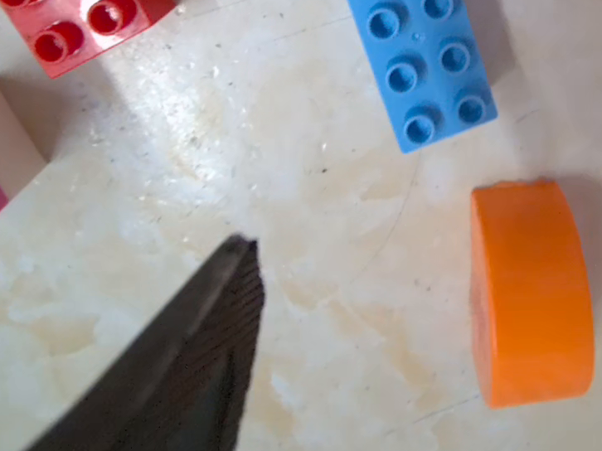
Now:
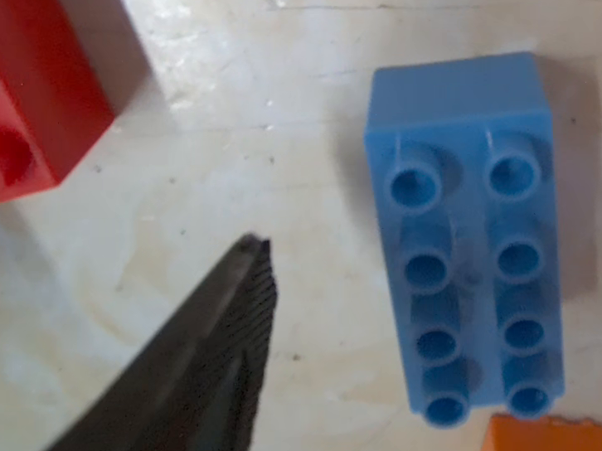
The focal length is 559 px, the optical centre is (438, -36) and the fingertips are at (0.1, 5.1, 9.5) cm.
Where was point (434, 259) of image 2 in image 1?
[387, 15]
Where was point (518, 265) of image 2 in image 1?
[437, 8]
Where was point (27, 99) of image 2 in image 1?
out of view
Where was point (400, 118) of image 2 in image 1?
out of view
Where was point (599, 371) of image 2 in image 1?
[538, 137]
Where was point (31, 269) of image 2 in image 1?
[131, 136]
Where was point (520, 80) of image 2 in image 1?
out of view
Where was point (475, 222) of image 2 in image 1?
out of view
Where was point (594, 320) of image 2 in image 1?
[523, 95]
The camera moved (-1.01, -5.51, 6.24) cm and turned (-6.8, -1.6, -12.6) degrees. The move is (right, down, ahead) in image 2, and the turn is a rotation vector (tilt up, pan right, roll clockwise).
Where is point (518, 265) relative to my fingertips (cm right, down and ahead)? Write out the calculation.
Match in image 1: (437, 8)
Lens distortion: small
Without the rotation = (437, 8) rotated by (6.8, 1.6, 12.6) degrees = (450, -57)
Parallax in y = -57 - 265 = -322 px
Pixels from centre = -57 - (-36) = -21 px
Depth = (focal length * move down - pixels from centre * move ahead) / parallax = (559 * (-5.51) - (-21) * 6.24) / (-322) = (-3080.09 - (-131.04)) / (-322) = -2949.05 / (-322) = 9.2 cm
Right of the camera: about 1.3 cm
Down from the camera: about 4.6 cm
Offset = (right, down, depth) - fingertips = (1.3, 4.6, 9.2) - (0.1, 5.1, 9.5) = (1.2, -0.5, -0.3) cm
Between the fingers? yes
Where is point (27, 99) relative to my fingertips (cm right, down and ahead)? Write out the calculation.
Match in image 1: out of view, so can't triangulate
Depth by eye: about 9.2 cm
Right of the camera = (x - centre x) * depth / focal length = (27 - 438) * 9.2 / 559 = -6.8 cm
Down from the camera = (y - centre y) * depth / focal length = (99 - (-36)) * 9.2 / 559 = 2.2 cm
Offset = (right, down, depth) - fingertips = (-6.8, 2.2, 9.2) - (0.1, 5.1, 9.5) = (-6.9, -2.9, -0.3) cm
Between the fingers? no
